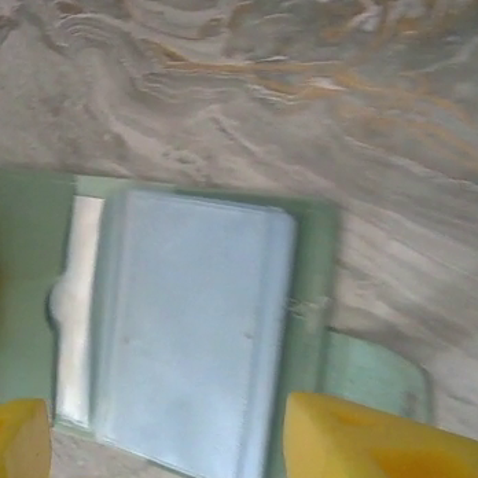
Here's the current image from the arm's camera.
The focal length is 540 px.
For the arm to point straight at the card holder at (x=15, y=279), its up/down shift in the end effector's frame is 5.3 cm down.
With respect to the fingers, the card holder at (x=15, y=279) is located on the left.
